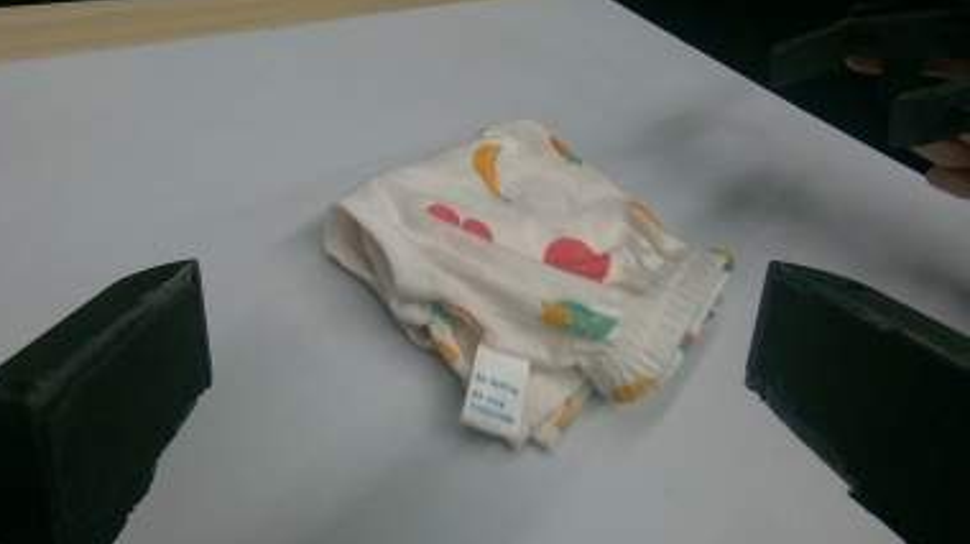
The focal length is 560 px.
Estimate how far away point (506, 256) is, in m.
0.21
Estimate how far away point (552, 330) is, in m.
0.20
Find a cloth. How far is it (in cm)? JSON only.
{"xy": [516, 261], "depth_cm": 21.4}
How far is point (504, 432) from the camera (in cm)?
18.6
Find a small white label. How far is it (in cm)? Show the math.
Location: (493, 389)
Edge pixels: (489, 433), (505, 355)
Apparent size = sqrt((505 - 489)^2 + (433 - 355)^2) = 80 px
Real size: about 2.7 cm
Distance from the camera = focal length * real size / apparent size = 560 * 2.7 / 80 = 18.9 cm
